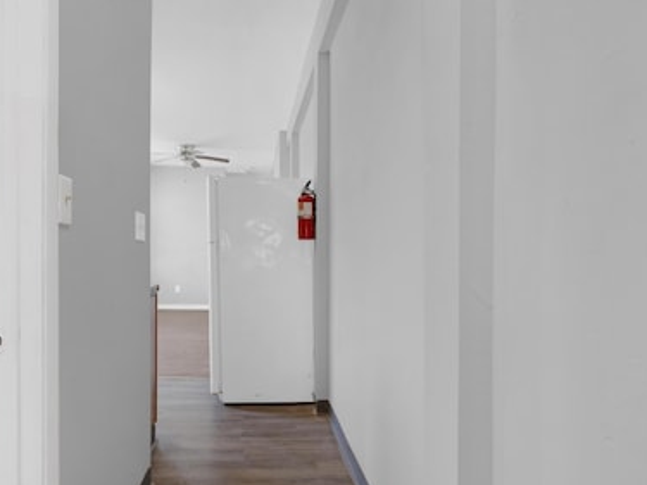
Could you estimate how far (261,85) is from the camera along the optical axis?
4.74m

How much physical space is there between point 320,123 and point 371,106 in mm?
1275

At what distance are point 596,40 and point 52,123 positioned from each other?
1.09 meters

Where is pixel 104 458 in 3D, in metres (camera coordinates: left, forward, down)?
(0.72, 1.37, 0.71)

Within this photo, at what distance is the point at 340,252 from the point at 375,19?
4.22 feet

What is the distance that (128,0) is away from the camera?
1.73 meters

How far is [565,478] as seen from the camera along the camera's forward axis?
77 centimetres

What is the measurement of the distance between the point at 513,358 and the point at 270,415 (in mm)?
2515

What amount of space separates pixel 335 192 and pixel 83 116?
1.87m

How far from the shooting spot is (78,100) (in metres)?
1.21

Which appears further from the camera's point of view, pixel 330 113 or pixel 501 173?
pixel 330 113

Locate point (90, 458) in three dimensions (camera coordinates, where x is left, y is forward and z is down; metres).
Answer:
(0.70, 1.24, 0.64)

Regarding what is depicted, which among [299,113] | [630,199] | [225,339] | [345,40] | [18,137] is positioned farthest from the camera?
[299,113]

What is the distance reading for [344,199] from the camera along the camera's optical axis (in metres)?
2.67

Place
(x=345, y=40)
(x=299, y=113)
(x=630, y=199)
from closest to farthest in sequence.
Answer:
(x=630, y=199), (x=345, y=40), (x=299, y=113)

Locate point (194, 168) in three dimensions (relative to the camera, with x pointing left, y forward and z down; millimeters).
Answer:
(2567, 8588, -1423)

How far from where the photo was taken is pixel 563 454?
77 centimetres

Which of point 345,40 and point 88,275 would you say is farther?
point 345,40

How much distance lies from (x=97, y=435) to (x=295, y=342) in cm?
207

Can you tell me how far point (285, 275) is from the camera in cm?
335

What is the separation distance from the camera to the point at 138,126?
1.89m

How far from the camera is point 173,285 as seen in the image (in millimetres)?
8965

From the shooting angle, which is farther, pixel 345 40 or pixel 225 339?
pixel 225 339
